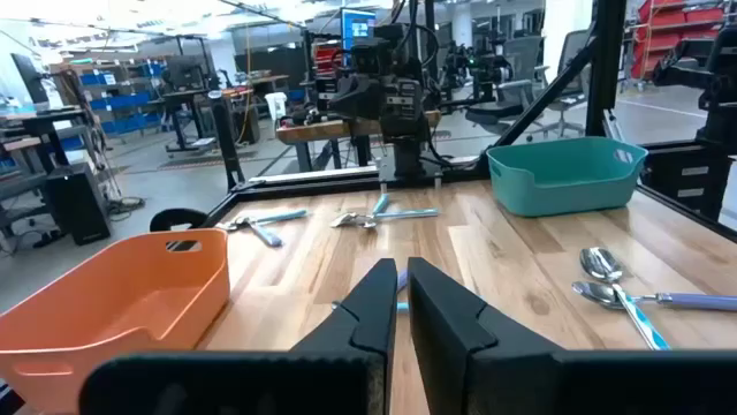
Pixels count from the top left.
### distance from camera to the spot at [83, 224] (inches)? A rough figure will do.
approx. 119 inches

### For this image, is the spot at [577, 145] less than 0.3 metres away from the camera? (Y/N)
N

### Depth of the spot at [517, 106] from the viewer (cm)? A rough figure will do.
approx. 311 centimetres

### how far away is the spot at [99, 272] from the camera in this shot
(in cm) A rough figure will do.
approx. 41 centimetres

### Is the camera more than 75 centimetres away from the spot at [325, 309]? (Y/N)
N

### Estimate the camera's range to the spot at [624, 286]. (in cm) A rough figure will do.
approx. 38 centimetres

